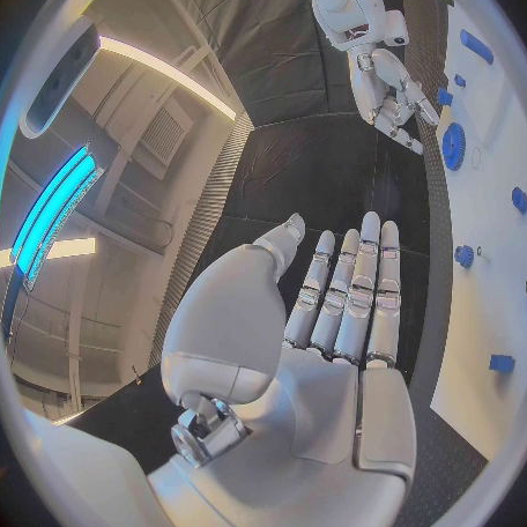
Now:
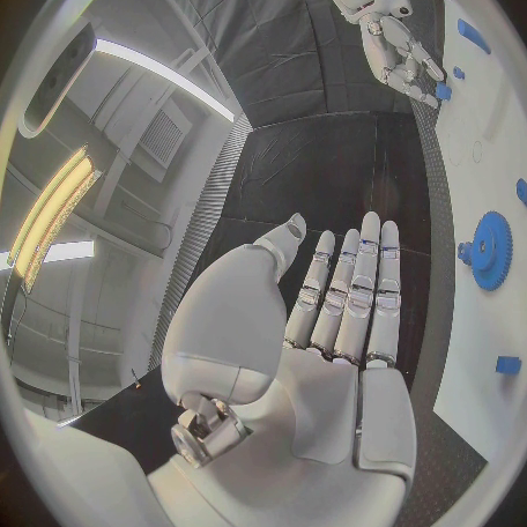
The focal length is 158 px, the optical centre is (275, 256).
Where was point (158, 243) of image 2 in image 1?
[159, 240]
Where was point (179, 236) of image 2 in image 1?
[180, 234]
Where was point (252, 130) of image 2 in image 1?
[253, 128]
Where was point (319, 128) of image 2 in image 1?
[320, 128]
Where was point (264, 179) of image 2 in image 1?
[265, 178]
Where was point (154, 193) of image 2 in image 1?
[155, 191]
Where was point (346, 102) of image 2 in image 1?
[347, 102]
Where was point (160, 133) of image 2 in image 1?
[161, 131]
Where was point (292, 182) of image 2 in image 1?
[294, 181]
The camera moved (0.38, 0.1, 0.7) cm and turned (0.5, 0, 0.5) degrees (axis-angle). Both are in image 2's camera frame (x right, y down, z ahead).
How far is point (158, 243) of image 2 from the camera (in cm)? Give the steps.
Same point in image 1: (159, 240)
Lens distortion: too large to triangulate
Depth by eye ~ 164.7 cm
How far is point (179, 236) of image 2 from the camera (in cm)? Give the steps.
Same point in image 1: (180, 234)
Lens distortion: too large to triangulate
Depth by eye ~ 164.5 cm
